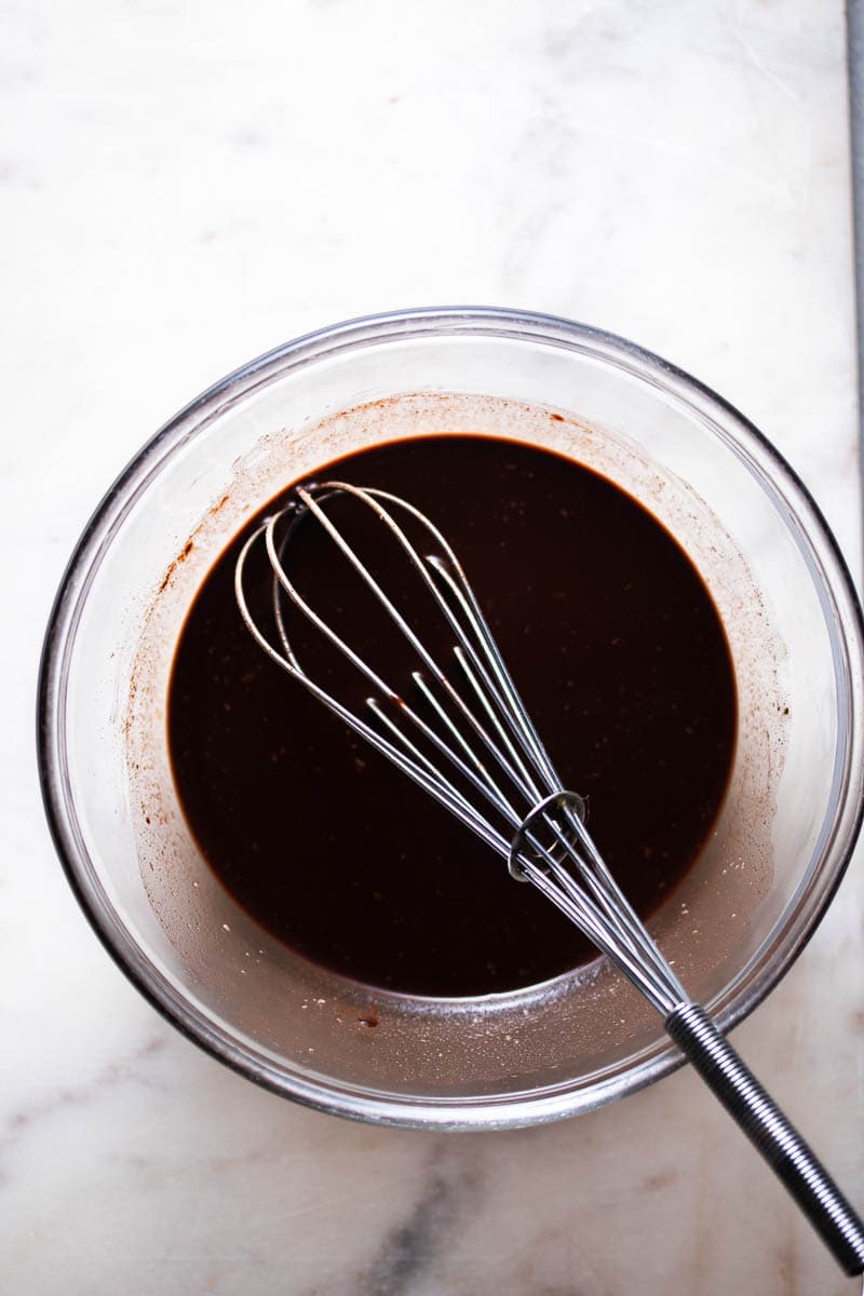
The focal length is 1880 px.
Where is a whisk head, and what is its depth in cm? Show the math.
Position in the image: (448, 711)
Edges: (293, 500), (674, 1006)
Size in pixels = √((674 − 293)² + (1006 − 500)²) = 633 px
True size ≈ 15.3 cm
Distance = focal length × true size ÷ size in pixels = 1880 × 15.3 ÷ 633 = 45.4 cm
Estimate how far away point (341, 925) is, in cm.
46.7
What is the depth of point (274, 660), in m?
0.46
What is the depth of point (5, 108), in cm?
49.8
